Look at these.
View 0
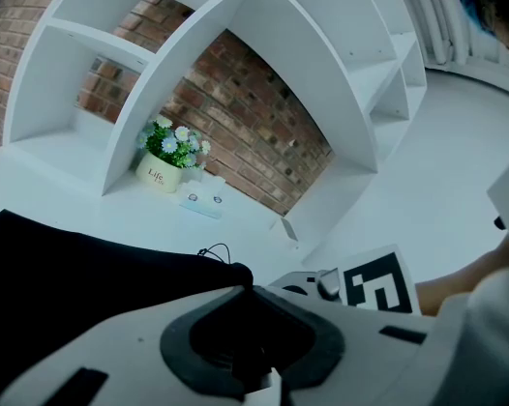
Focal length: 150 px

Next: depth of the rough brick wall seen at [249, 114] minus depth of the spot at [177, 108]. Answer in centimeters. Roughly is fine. 10 cm
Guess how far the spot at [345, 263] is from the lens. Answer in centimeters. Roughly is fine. 12 cm
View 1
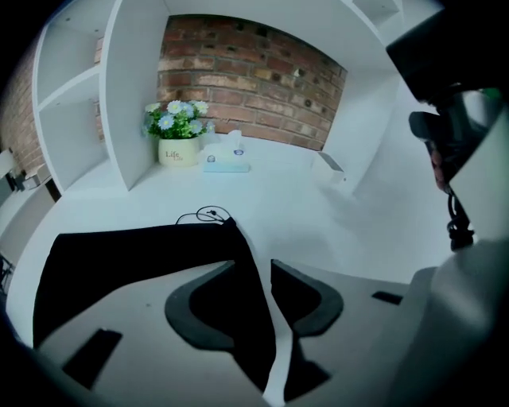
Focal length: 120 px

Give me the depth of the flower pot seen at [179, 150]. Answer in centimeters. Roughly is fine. 28 cm
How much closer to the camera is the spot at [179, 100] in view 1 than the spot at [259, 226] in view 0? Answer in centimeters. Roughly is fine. 32 cm
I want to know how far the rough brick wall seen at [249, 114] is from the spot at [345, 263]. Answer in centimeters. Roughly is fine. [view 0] 56 cm
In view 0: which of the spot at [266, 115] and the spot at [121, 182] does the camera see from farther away The spot at [266, 115]
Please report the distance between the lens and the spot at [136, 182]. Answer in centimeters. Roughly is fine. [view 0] 30 cm
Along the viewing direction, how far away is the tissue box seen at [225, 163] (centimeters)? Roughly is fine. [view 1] 30 cm
